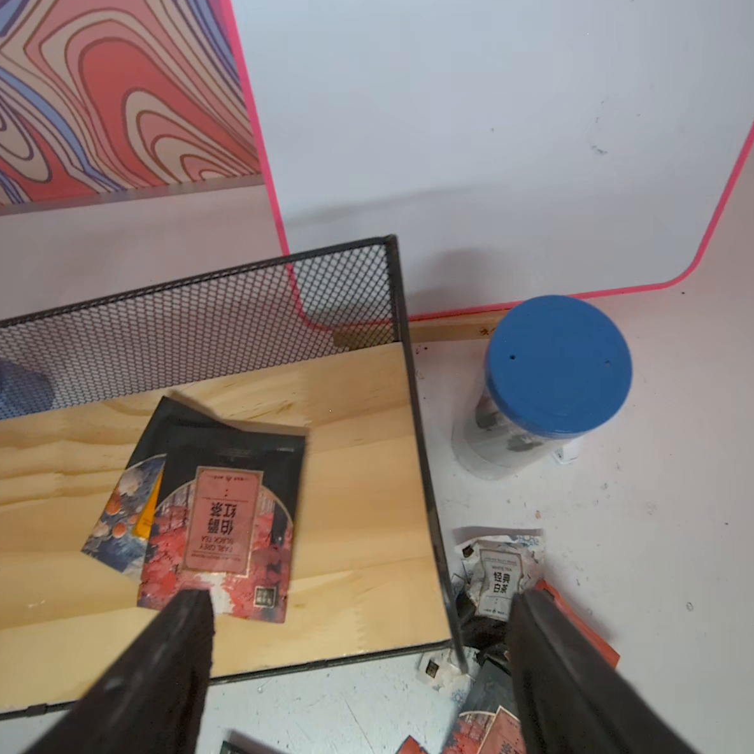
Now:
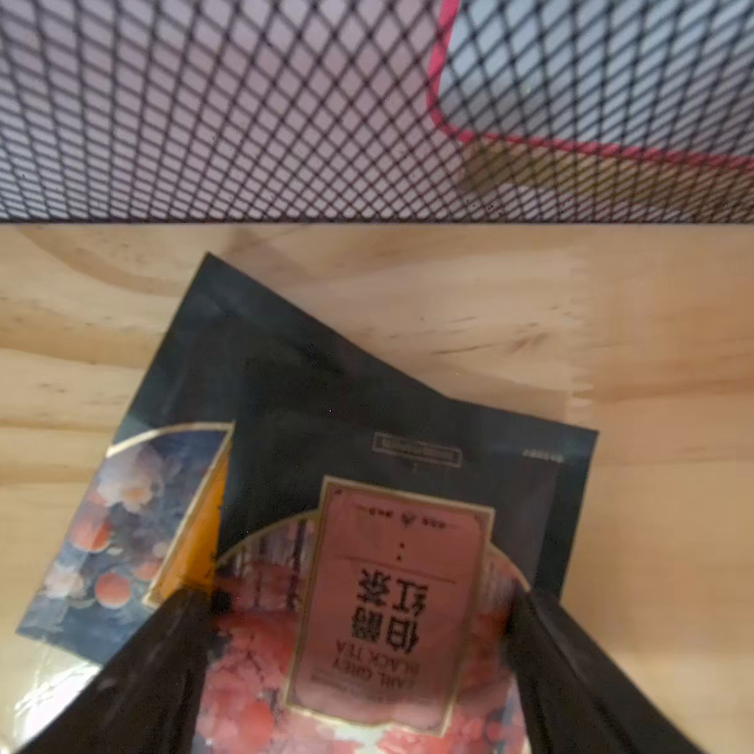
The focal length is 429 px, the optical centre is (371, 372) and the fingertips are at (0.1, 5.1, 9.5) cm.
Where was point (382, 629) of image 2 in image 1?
[219, 526]
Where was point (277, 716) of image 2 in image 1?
[177, 576]
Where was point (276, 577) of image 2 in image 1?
[178, 511]
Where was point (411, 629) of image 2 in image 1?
[230, 524]
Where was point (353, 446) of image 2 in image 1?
[209, 454]
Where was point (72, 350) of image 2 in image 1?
[115, 440]
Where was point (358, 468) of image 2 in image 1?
[211, 461]
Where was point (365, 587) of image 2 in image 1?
[213, 510]
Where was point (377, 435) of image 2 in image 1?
[219, 448]
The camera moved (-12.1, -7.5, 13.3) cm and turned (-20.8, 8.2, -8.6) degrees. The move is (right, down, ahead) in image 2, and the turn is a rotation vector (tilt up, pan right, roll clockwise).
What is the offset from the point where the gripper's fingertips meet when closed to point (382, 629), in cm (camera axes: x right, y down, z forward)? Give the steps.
Match in image 1: (219, 526)
Lens distortion: small
Corrected for the turn = (219, 526) rotated by (20.8, -8.2, 8.6) degrees = (145, 340)
Parallax in y = 340 - 629 = -289 px
Pixels from centre = 340 - 372 = -32 px
Depth = (focal length · move down - pixels from centre · move ahead) / parallax = (429 · (-7.5) - (-32) · 13.3) / (-289) = (-3217.5 - (-425.6)) / (-289) = -2791.9 / (-289) = 9.7 cm
Right of the camera ≈ 0.3 cm
Down from the camera ≈ 5.4 cm
Offset = (right, down, depth) - fingertips = (0.3, 5.4, 9.7) - (0.1, 5.1, 9.5) = (0.2, 0.3, 0.2) cm
If I closed now, would that point be between the fingertips? yes
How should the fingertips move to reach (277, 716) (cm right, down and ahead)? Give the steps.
Match in image 1: (177, 576)
Lens distortion: small
Corrected for the turn = (177, 576) rotated by (20.8, -8.2, 8.6) degrees = (101, 381)
Parallax in y = 381 - 716 = -335 px
Pixels from centre = 381 - 372 = 9 px
Depth = (focal length · move down - pixels from centre · move ahead) / parallax = (429 · (-7.5) - 9 · 13.3) / (-335) = (-3217.5 - 119.7) / (-335) = -3337.2 / (-335) = 10.0 cm
Right of the camera ≈ -2.2 cm
Down from the camera ≈ 7.5 cm
Offset = (right, down, depth) - fingertips = (-2.2, 7.5, 10.0) - (0.1, 5.1, 9.5) = (-2.3, 2.4, 0.5) cm
If I closed now, would that point be between the fingertips? no
